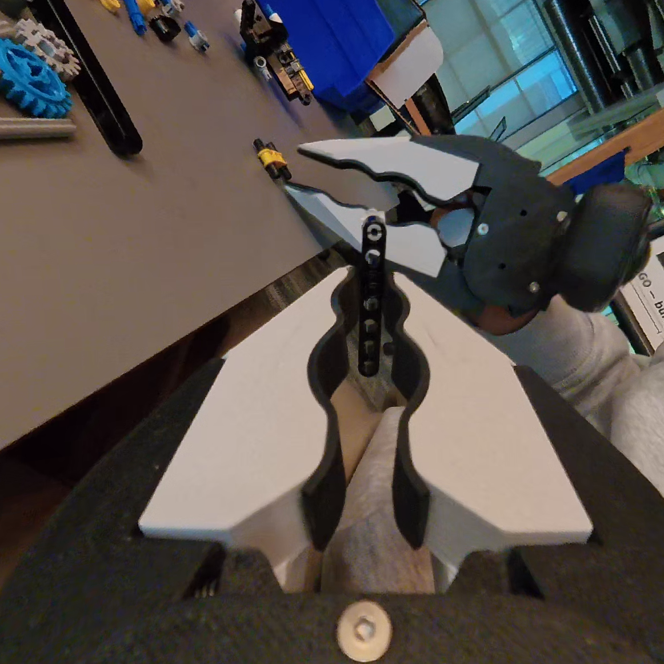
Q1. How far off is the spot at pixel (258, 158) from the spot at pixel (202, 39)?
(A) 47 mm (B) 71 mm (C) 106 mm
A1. B

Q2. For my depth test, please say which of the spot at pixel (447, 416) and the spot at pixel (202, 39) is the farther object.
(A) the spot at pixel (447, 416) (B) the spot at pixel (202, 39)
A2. B

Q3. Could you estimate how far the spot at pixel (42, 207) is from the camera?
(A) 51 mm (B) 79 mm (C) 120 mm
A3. C

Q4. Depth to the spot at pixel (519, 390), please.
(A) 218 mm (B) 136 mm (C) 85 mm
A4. C

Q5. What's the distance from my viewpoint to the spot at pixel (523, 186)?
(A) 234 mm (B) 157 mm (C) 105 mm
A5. A

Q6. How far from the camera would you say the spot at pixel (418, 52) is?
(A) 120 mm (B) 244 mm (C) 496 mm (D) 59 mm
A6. C

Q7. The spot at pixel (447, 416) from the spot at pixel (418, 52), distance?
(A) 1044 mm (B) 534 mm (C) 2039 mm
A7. B

